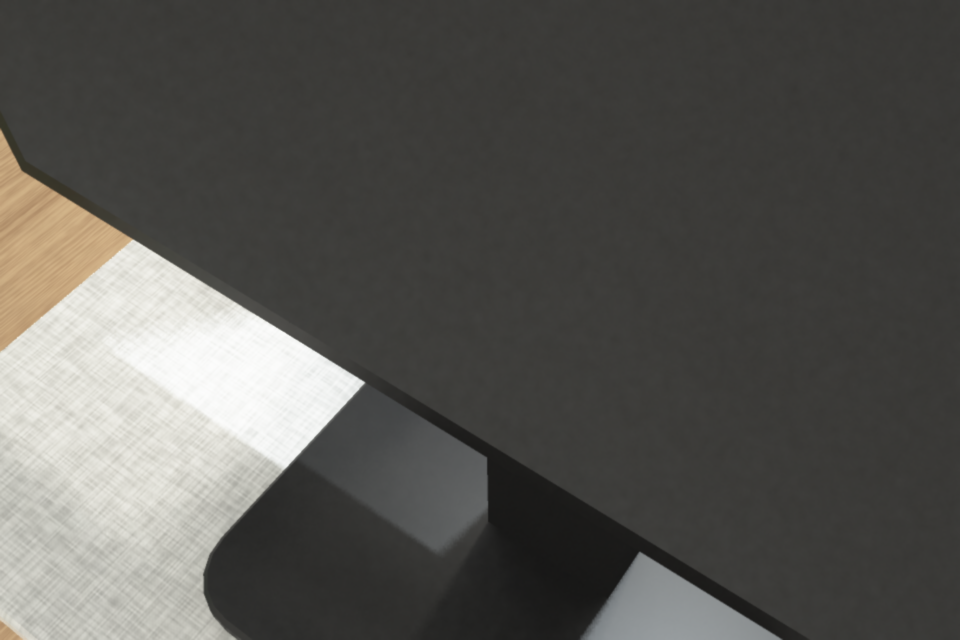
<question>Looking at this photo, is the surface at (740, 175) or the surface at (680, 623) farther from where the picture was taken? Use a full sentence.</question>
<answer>Between the surface at (740, 175) and the surface at (680, 623), the object deeper in the scene is the surface at (680, 623).</answer>
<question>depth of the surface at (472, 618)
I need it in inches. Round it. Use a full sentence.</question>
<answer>Relative to the camera, the surface at (472, 618) sits at a depth of 15 inches.</answer>
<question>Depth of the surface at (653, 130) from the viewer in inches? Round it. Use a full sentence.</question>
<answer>From where the picture was taken, the surface at (653, 130) is about 8 inches away.</answer>
